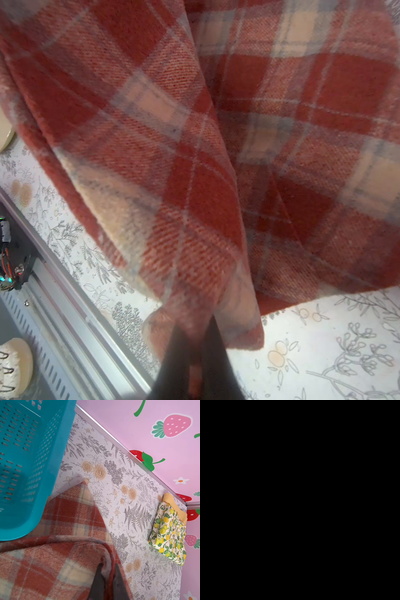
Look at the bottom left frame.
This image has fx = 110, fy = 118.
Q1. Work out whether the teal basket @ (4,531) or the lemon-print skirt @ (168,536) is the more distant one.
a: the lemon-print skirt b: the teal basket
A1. a: the lemon-print skirt

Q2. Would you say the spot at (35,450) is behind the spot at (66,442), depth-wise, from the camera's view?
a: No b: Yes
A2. b: Yes

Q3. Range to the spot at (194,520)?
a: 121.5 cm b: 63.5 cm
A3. b: 63.5 cm

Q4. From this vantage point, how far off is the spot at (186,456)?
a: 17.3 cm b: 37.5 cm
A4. b: 37.5 cm

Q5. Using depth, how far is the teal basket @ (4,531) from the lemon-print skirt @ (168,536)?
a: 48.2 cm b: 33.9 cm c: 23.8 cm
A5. a: 48.2 cm

